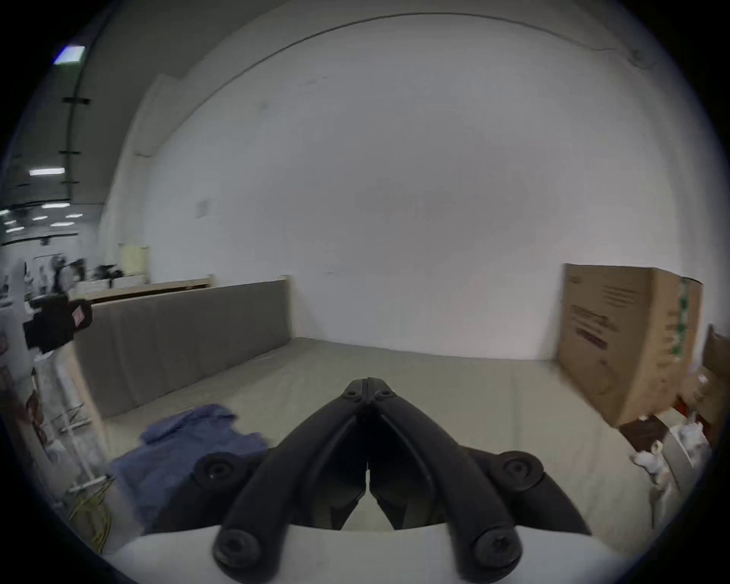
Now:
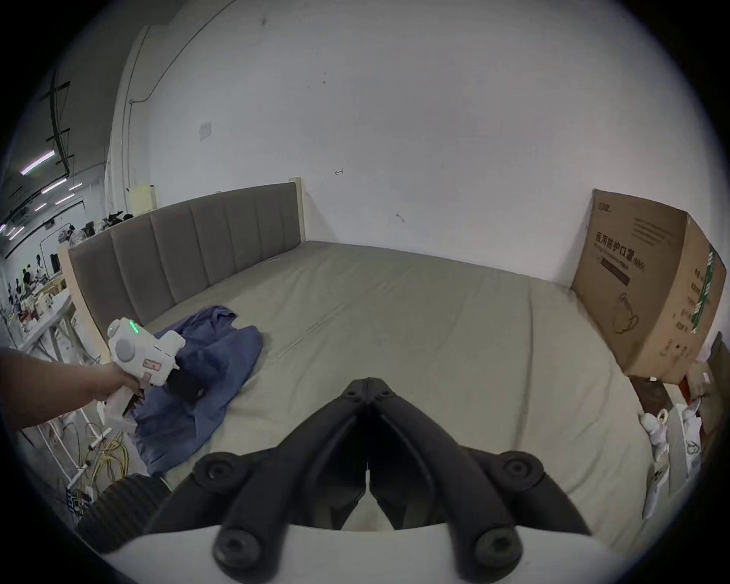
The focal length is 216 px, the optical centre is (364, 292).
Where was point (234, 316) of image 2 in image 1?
[235, 418]
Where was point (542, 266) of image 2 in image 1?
[522, 347]
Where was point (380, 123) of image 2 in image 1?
[366, 226]
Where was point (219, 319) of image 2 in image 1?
[219, 419]
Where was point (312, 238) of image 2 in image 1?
[301, 335]
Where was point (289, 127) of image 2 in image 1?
[282, 222]
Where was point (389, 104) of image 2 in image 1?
[374, 207]
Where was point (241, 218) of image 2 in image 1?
[235, 313]
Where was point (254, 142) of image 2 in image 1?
[248, 232]
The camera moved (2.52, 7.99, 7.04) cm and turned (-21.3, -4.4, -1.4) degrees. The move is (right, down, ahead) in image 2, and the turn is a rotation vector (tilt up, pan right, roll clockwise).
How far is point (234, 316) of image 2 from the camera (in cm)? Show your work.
Match in image 1: (235, 418)
Lens distortion: too large to triangulate
Estimated depth ≈ 55.7 cm
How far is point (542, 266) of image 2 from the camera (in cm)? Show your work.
Match in image 1: (522, 347)
Lens distortion: too large to triangulate
Estimated depth ≈ 79.0 cm
